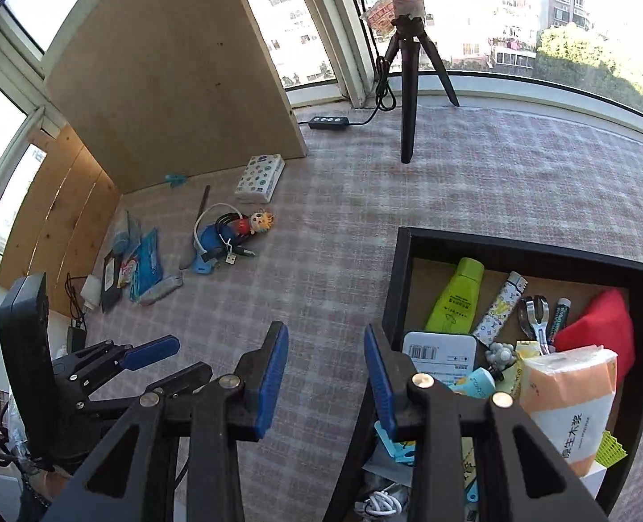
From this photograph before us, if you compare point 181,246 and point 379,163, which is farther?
point 181,246

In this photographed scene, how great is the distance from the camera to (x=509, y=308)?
0.651 feet

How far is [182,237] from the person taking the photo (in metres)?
0.386

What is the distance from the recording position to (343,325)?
0.843 ft

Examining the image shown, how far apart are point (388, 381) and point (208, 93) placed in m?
0.373

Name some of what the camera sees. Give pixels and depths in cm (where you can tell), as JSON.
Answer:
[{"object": "power strip", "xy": [329, 122], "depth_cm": 35.5}, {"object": "tray", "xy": [524, 253], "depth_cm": 18.6}, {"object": "pack", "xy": [567, 402]}]

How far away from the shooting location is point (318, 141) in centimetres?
36.4

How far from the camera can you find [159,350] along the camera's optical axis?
0.554ft

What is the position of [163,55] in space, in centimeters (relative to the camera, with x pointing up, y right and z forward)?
(26.7, -20.7, 23.6)

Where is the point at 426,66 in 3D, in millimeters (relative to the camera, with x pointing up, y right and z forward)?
(295, 159, 316)

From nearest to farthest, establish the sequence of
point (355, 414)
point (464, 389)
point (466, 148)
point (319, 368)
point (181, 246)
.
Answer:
1. point (464, 389)
2. point (355, 414)
3. point (319, 368)
4. point (466, 148)
5. point (181, 246)

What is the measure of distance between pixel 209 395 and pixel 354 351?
19.2 cm

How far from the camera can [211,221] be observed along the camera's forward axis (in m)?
0.374

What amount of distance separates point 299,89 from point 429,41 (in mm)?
254

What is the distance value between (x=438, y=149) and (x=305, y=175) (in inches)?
6.85

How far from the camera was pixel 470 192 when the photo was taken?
0.860ft

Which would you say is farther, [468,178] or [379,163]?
[379,163]

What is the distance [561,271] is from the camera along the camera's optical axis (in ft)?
0.598
